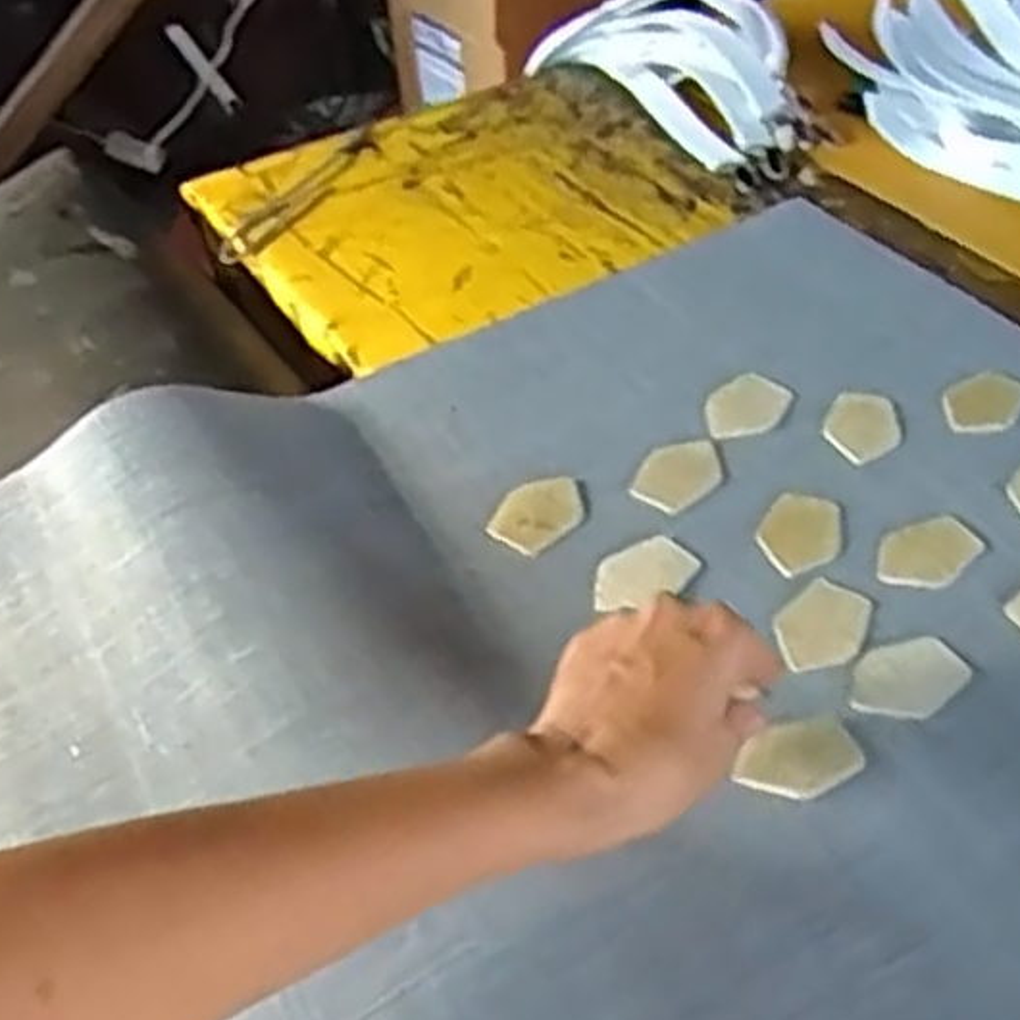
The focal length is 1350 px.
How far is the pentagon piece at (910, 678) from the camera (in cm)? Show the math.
Edges: (851, 678), (972, 678)
Real size ≈ 5.4 cm
Size in the image = 972 - 851 = 121 px
Depth = focal length · real size / size in the image = 1350 · 5.4 / 121 = 60.2 cm
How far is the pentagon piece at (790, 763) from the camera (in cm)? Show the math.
Edges: (732, 775), (864, 755)
Real size ≈ 5.5 cm
Size in the image = √((864 - 732)² + (775 - 755)²) = 134 px
Depth = focal length · real size / size in the image = 1350 · 5.5 / 134 = 55.4 cm
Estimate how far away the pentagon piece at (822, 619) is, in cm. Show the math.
Edges: (772, 624), (870, 624)
Real size ≈ 4.5 cm
Size in the image = 870 - 772 = 98 px
Depth = focal length · real size / size in the image = 1350 · 4.5 / 98 = 62.0 cm
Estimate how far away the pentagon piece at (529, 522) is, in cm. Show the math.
Edges: (491, 539), (576, 480)
Real size ≈ 5.2 cm
Size in the image = √((576 - 491)² + (539 - 480)²) = 103 px
Depth = focal length · real size / size in the image = 1350 · 5.2 / 103 = 68.2 cm
